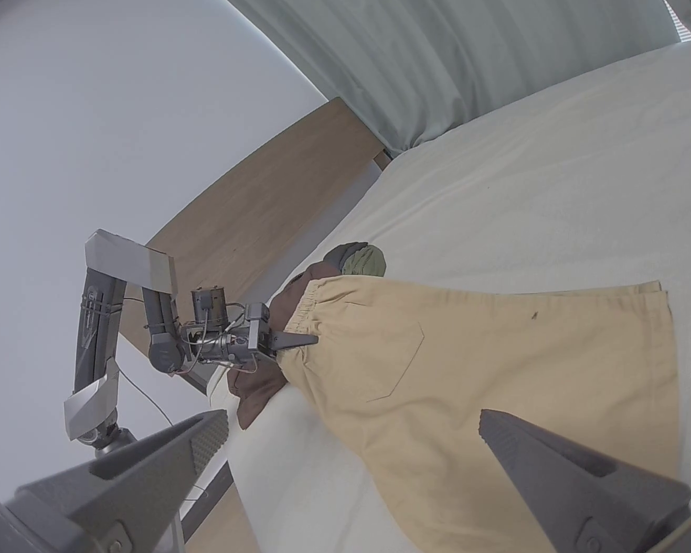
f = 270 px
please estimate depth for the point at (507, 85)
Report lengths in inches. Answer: 33.7 in.
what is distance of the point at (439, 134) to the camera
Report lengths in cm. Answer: 118.5 cm.
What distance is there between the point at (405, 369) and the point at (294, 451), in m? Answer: 0.222 m.
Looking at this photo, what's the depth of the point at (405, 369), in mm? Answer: 309 mm.
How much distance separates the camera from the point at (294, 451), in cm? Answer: 36.5 cm.
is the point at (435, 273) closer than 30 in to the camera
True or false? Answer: True.
